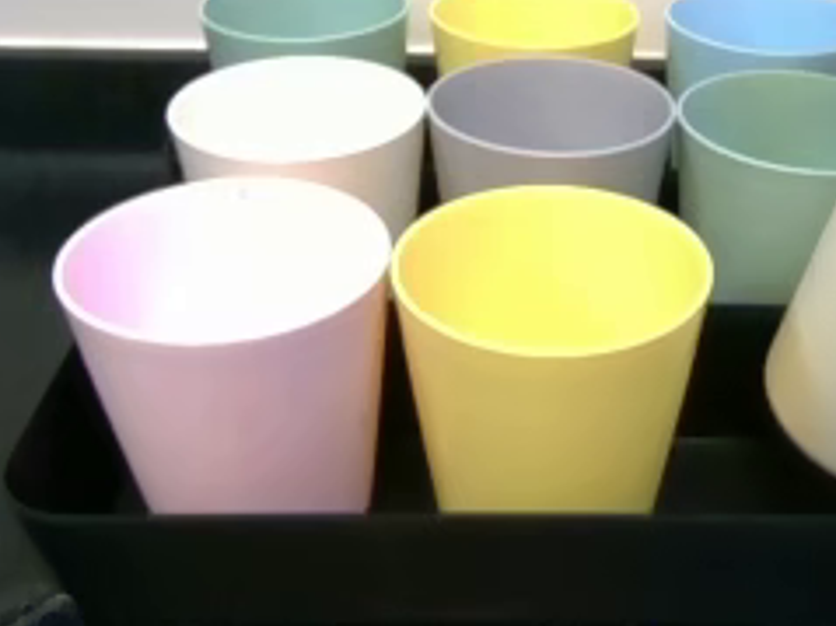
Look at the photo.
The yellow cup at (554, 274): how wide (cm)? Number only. 6.4
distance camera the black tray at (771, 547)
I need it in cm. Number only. 26.2
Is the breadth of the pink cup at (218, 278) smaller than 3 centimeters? No
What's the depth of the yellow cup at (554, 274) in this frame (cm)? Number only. 29.6
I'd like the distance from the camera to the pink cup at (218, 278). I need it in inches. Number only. 11.2
